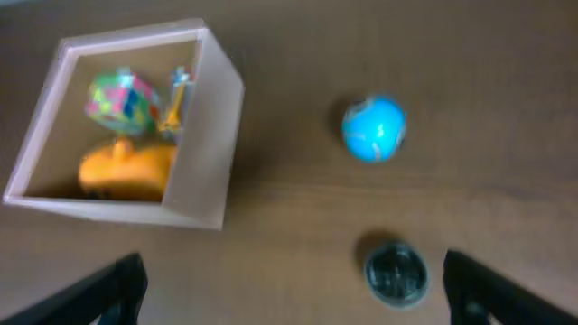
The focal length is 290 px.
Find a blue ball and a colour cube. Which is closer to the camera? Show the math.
Blue ball: pixel (374, 120), depth ≈ 25.7 cm
Colour cube: pixel (123, 104), depth ≈ 34.7 cm
Compare the depths: 25.7 < 34.7
Answer: blue ball
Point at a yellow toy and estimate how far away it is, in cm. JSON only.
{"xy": [123, 171], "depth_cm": 30.5}
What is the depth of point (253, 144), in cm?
34.7
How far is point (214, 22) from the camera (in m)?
0.43
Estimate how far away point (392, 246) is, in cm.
25.3
